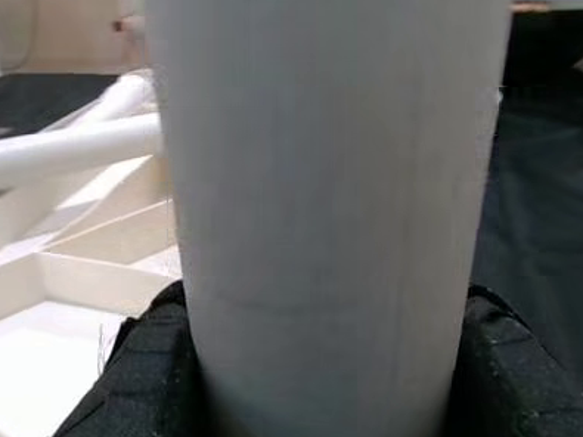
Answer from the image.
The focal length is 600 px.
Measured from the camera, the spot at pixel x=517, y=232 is 0.380 m away.
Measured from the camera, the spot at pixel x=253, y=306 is 0.063 m away.
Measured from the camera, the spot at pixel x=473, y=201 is 0.063 m away.
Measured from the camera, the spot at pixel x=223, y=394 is 0.072 m away.
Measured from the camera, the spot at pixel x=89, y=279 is 0.337 m away.
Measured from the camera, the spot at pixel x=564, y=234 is 0.377 m away.
